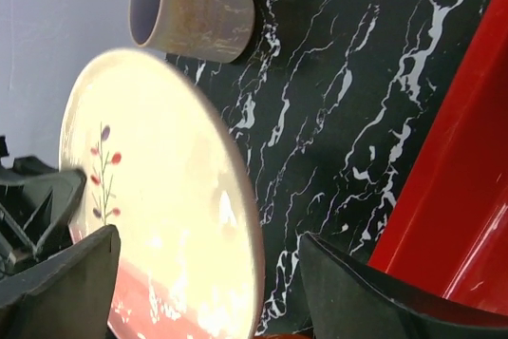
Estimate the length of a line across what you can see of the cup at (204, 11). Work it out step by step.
Real span ≈ 13.6 cm
Edge pixels: (129, 11), (254, 11)
Apparent span = 254 - 129 = 125 px
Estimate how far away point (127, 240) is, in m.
0.25
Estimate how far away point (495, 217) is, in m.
0.22
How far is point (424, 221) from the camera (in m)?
0.20
